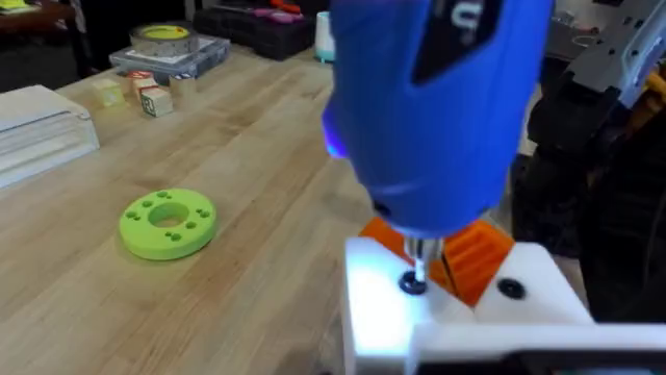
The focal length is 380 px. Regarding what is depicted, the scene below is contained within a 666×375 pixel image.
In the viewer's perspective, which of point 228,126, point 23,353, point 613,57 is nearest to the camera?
point 23,353

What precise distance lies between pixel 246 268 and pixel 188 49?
492mm

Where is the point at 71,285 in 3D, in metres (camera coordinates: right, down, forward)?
(-0.219, 0.080, 0.321)

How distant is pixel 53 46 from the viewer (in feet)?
9.730

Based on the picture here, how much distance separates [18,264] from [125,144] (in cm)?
20.7

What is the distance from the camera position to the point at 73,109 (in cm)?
45.5

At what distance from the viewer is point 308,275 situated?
13.99 inches

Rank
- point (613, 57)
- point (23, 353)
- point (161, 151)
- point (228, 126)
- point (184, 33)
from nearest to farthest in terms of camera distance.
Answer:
1. point (23, 353)
2. point (613, 57)
3. point (161, 151)
4. point (228, 126)
5. point (184, 33)

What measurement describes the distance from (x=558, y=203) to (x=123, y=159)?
522mm

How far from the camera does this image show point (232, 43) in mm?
855

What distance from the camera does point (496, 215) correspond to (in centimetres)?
45.8

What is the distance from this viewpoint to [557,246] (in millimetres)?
412

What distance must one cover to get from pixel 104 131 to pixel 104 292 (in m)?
0.282

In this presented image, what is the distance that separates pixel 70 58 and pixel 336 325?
3353 millimetres

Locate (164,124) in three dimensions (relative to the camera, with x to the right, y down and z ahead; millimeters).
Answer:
(-238, -96, 546)

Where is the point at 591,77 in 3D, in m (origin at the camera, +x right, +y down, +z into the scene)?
(0.269, -0.117, 0.389)

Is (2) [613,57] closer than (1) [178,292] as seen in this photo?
No

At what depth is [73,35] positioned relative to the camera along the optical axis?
230.9 centimetres

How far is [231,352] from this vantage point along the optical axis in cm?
28.9

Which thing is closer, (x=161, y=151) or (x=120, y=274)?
(x=120, y=274)

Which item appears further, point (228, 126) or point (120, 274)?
point (228, 126)

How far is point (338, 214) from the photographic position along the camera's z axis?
43.1 cm

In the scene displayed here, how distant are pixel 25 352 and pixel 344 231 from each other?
281 mm
